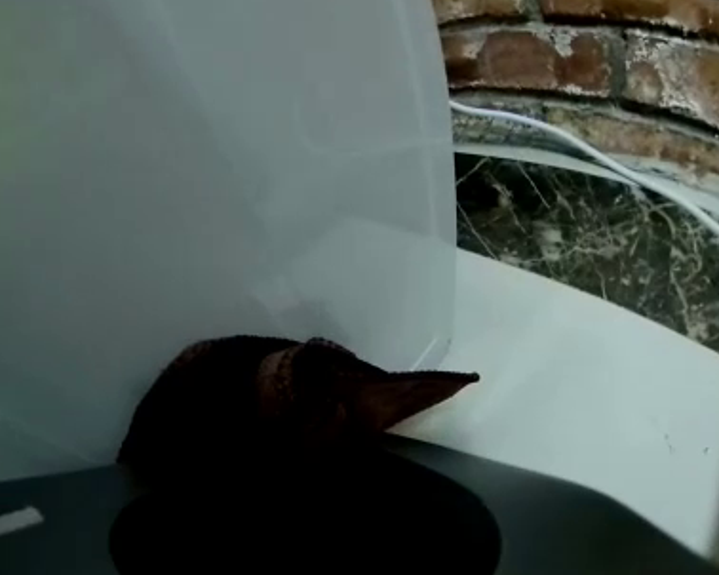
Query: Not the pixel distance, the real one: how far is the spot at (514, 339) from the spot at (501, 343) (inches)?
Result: Straight line: 0.5 in.
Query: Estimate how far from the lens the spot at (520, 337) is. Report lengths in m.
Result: The camera is 0.253 m from the spot at (520, 337).
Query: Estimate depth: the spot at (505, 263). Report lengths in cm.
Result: Approximately 31.1 cm.
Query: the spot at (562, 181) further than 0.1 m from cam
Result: yes
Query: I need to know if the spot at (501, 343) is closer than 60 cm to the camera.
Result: yes
